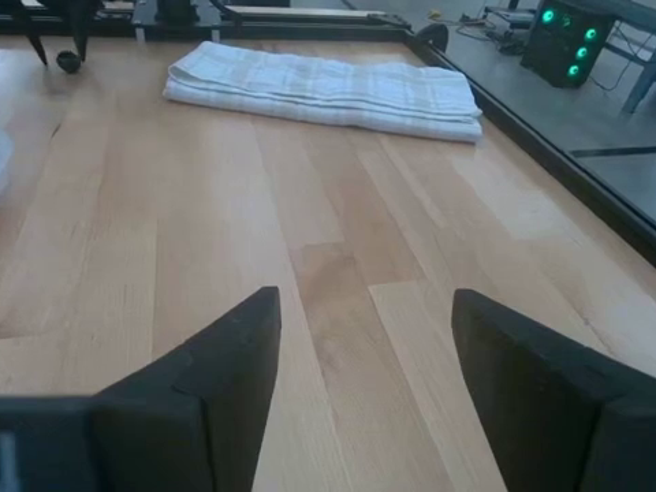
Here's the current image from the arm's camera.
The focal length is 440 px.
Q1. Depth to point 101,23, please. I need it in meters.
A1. 0.621

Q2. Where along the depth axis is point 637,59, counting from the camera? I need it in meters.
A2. 2.899

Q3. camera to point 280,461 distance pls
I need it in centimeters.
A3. 21.2

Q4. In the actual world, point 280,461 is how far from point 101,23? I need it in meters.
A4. 0.661

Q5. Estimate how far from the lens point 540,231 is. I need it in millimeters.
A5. 376

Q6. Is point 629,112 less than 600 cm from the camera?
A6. Yes

